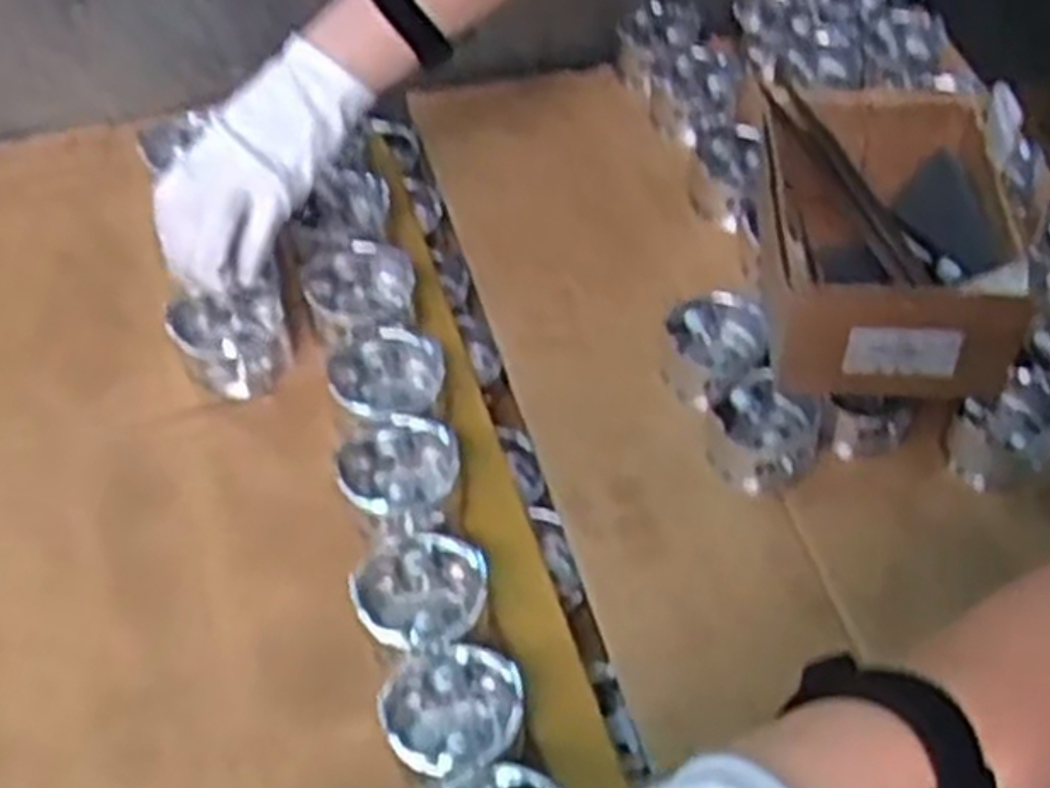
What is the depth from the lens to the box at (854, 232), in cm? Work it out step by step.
Edges: (895, 90), (897, 398)
Actual size across the line of sight ≈ 20.2 cm
Size in pixels = √((897 - 895)² + (398 - 90)²) = 308 px
Focal length ≈ 1240 px
Depth = focal length × actual size / size in pixels = 1240 × 20.2 / 308 = 81.3 cm
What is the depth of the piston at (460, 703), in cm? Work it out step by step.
Edges: (378, 712), (525, 712)
Actual size across the line of sight ≈ 8.0 cm
Size in pixels = 525 - 378 = 147 px
Depth = focal length × actual size / size in pixels = 1240 × 8.0 / 147 = 67.5 cm
